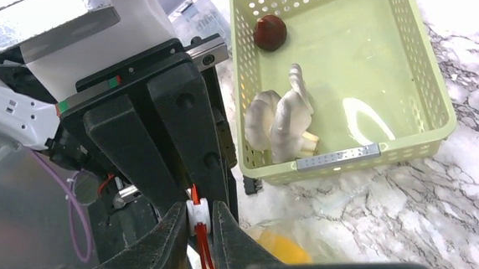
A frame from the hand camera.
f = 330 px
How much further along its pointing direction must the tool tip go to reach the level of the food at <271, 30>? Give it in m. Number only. 0.368
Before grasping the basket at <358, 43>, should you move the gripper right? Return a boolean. True
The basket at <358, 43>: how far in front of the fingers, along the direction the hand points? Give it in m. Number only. 0.328
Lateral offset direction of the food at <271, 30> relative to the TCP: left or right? right
